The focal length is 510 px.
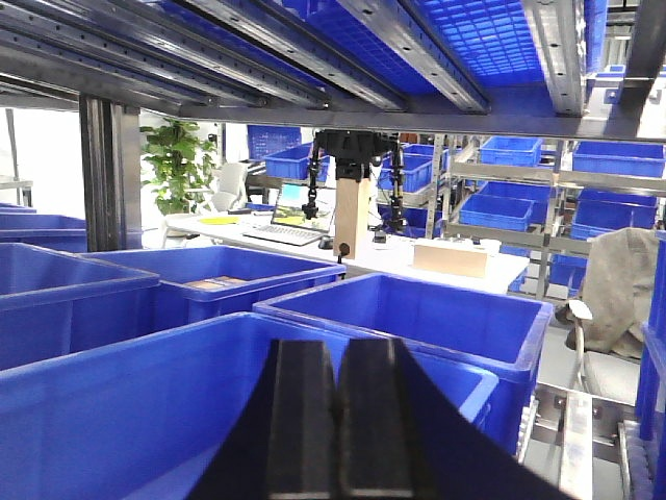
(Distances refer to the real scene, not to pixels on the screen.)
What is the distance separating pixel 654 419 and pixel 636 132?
1.340ft

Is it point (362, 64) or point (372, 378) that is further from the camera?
point (362, 64)

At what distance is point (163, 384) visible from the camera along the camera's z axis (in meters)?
0.557

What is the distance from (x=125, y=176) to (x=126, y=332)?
382 mm

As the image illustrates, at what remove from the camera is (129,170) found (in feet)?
3.563

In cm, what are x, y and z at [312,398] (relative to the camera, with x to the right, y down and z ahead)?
(-0.3, 3.1, 9.8)

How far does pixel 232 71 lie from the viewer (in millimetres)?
760

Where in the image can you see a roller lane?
(583,438)

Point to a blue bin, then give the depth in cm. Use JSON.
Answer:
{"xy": [125, 397], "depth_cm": 51.1}

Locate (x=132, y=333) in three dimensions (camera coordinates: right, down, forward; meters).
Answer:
(-0.325, 0.161, 0.850)

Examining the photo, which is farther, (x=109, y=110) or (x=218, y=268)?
(x=218, y=268)

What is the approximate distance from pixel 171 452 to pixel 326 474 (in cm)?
56.8

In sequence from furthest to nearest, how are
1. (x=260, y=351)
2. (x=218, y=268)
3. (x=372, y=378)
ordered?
(x=218, y=268)
(x=260, y=351)
(x=372, y=378)

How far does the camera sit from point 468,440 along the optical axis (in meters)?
0.086

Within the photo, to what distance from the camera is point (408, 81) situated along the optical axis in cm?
78.8

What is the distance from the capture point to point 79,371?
461 mm

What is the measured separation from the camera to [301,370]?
0.353ft

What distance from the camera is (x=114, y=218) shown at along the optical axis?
3.693ft

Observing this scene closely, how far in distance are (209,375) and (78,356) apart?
192mm
